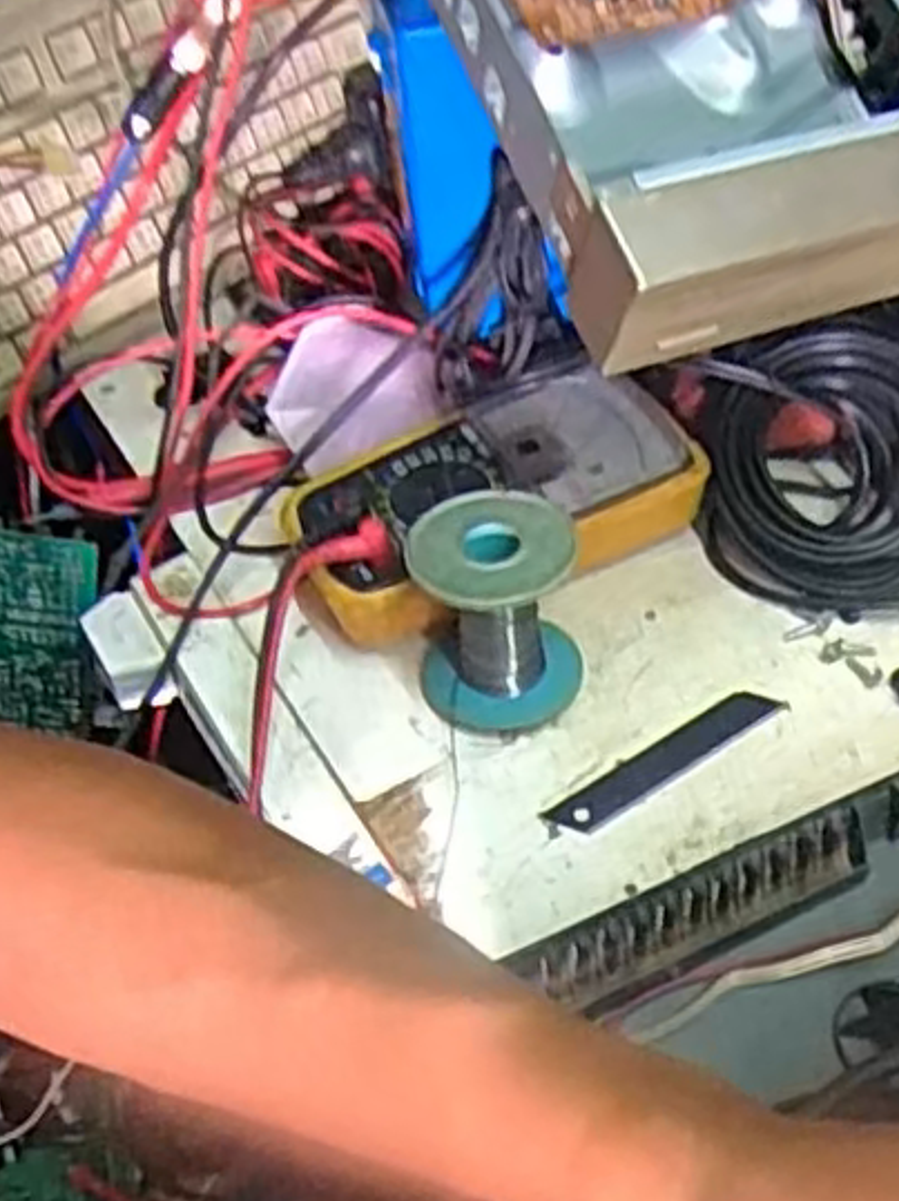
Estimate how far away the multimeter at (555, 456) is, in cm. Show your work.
Opposite edges: (308, 586), (694, 442)
Real size ≈ 17.1 cm
Size in the image = √((694 - 308)² + (586 - 442)²) = 412 px
Focal length ≈ 1270 px
Depth = focal length · real size / size in the image = 1270 · 17.1 / 412 = 52.7 cm
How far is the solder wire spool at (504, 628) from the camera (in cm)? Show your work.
Opposite edges: (492, 490), (492, 736)
Real size ≈ 9.3 cm
Size in the image = 736 - 490 = 246 px
Depth = focal length · real size / size in the image = 1270 · 9.3 / 246 = 48.0 cm
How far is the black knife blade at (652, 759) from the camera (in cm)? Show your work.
Opposite edges: (555, 830), (766, 696)
Real size ≈ 9.5 cm
Size in the image = √((766 - 555)² + (830 - 696)²) = 250 px
Depth = focal length · real size / size in the image = 1270 · 9.5 / 250 = 48.3 cm
